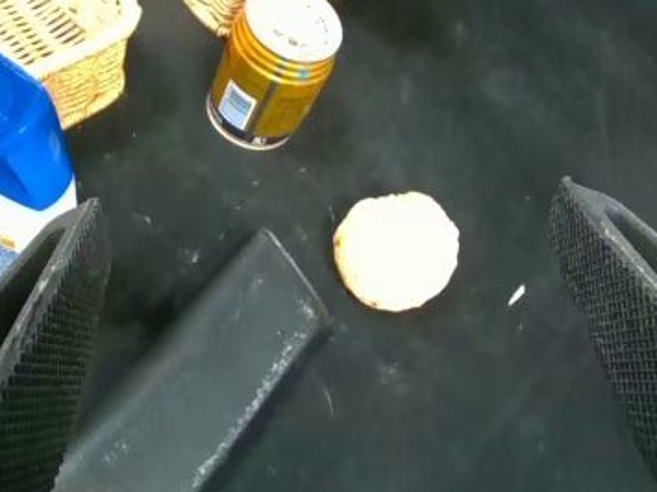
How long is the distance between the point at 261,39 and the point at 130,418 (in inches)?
8.29

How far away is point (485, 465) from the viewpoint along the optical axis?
1.237 feet

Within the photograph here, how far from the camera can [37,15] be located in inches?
14.46

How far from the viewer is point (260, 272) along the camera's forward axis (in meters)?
0.326

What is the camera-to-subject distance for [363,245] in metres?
0.368

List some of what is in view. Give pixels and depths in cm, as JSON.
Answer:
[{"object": "black case", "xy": [185, 391], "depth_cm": 28.8}]

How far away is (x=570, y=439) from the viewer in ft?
1.346

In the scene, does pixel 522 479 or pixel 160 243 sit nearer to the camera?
pixel 160 243

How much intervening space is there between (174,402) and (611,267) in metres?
0.225

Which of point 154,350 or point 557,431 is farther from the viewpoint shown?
point 557,431

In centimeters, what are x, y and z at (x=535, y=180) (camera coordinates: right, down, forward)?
(16.7, -5.4, 49.8)

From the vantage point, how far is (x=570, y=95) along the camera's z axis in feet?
1.839

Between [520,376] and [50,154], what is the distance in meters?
0.335

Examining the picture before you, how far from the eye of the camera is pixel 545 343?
43.5cm

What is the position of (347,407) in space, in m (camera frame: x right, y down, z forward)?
(0.010, 0.095, 0.355)

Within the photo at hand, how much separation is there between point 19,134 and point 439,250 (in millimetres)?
259

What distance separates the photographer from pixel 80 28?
0.372 m

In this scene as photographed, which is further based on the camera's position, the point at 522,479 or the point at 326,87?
the point at 326,87
